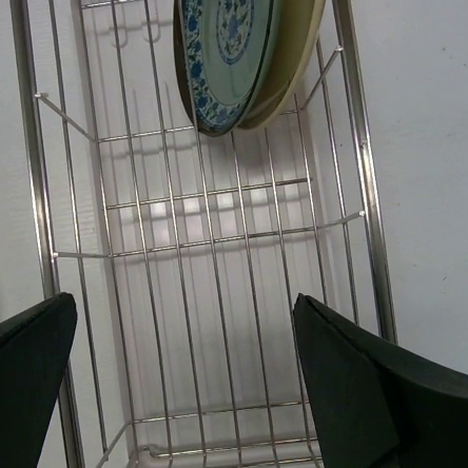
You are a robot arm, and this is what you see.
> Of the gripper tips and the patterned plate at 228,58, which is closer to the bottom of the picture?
the gripper tips
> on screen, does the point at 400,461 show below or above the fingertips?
below
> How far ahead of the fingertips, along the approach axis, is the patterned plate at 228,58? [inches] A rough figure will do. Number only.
8
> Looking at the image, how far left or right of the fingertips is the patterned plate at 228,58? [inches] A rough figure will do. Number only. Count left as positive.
-1
